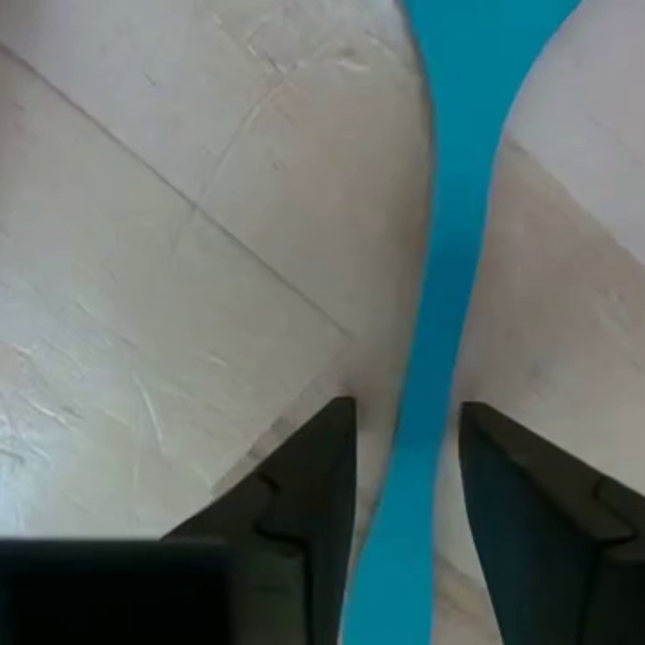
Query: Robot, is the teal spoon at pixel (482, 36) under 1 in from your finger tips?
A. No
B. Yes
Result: A
